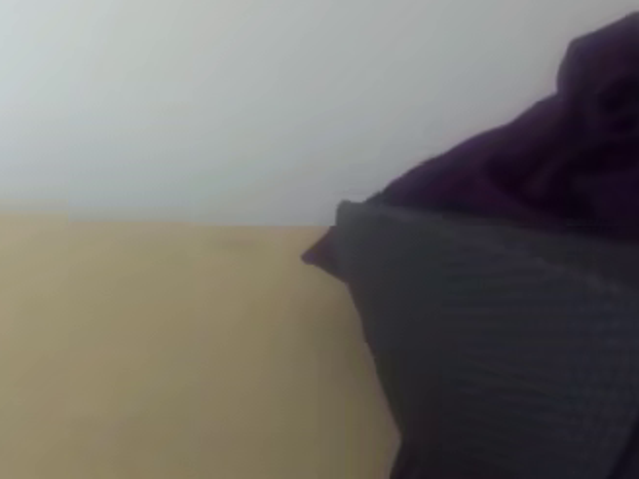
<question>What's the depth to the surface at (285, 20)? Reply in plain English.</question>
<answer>Maybe 61.9 cm.</answer>
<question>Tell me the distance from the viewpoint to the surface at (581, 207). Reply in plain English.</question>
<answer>About 29.0 cm.</answer>
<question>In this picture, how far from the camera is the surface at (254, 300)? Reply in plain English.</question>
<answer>46.7 cm from the camera.</answer>
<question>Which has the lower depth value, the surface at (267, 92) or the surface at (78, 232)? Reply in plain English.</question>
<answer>The surface at (78, 232).</answer>
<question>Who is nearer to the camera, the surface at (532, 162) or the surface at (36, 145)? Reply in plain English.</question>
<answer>The surface at (532, 162), it seems.</answer>
